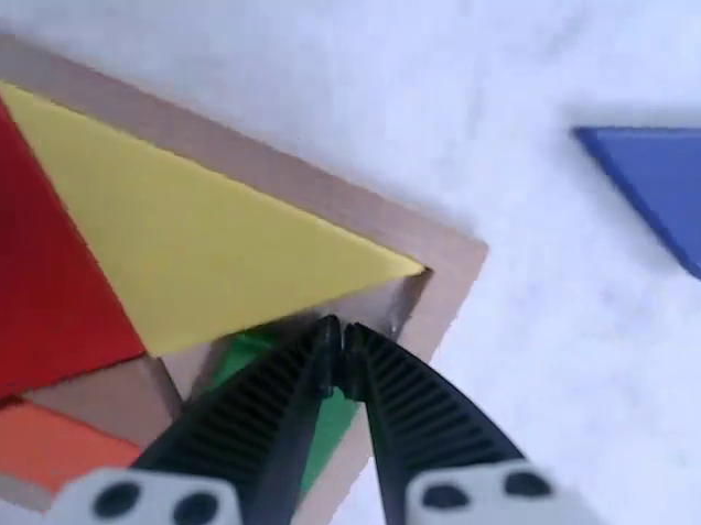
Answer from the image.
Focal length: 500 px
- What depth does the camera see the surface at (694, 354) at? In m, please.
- 0.14 m
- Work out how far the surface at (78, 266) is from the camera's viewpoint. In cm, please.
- 12 cm
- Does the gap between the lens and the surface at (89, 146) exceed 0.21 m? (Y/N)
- N
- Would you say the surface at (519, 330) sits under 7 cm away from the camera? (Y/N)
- N
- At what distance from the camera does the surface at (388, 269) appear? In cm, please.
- 12 cm
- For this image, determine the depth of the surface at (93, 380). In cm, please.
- 13 cm
